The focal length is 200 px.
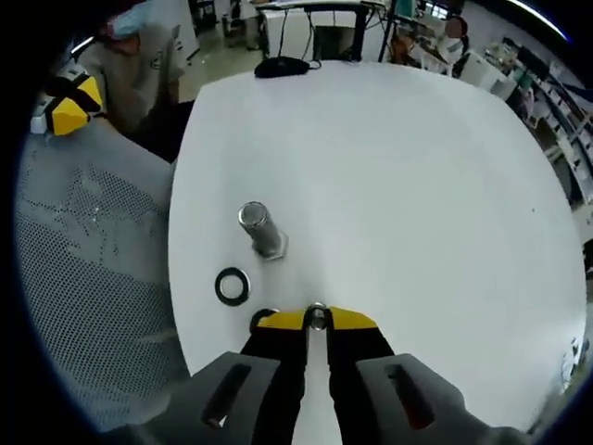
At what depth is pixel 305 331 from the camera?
0.268ft

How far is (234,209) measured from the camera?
197 millimetres

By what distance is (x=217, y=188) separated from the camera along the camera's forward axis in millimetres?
208

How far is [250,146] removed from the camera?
0.232 m

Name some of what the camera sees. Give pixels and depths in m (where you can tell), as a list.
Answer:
- small metal bolt (318, 316)
- thick metal stud (260, 229): 0.122 m
- white table (417, 204): 0.199 m
- grey mesh chair (83, 278)

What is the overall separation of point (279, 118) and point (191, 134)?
0.482 feet

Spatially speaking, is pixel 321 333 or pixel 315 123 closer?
pixel 321 333

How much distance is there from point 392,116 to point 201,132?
12.01 inches

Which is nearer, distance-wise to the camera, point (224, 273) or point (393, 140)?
point (224, 273)

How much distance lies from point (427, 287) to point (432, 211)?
0.288ft

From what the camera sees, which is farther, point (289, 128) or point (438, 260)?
point (289, 128)

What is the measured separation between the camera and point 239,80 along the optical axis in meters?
0.319

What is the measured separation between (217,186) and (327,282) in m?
0.161

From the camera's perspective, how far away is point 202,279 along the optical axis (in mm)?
168

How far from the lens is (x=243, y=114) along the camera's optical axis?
0.262 m

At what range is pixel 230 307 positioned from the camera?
15.9cm

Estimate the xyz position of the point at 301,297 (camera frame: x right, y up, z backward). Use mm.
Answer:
(-6, -64, -164)

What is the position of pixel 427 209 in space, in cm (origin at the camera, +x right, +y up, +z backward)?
(13.7, 1.6, -19.7)
